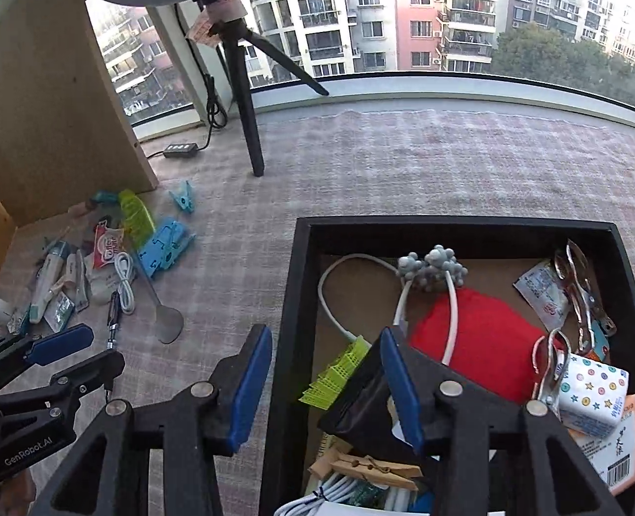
**Which is at a greater distance from the camera, the spot at pixel (540, 364) or the spot at pixel (296, 101)?**
spot at pixel (296, 101)

**I need to know: is the spot at pixel (246, 209) nearer the camera than the spot at pixel (409, 496) is? Write 1 for yes and 0 for no.**
0

**farther from camera: the spot at pixel (388, 206) or the spot at pixel (511, 283)?**
spot at pixel (388, 206)

**Estimate the distance from the camera to the spot at pixel (256, 498). Answer in cm. No need to be exact.**
19

